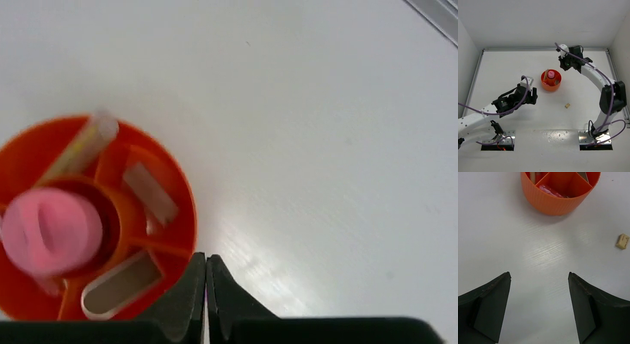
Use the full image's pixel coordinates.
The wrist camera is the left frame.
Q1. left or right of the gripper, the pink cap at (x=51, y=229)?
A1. left

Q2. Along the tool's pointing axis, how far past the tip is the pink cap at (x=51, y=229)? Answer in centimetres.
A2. 1.8 centimetres

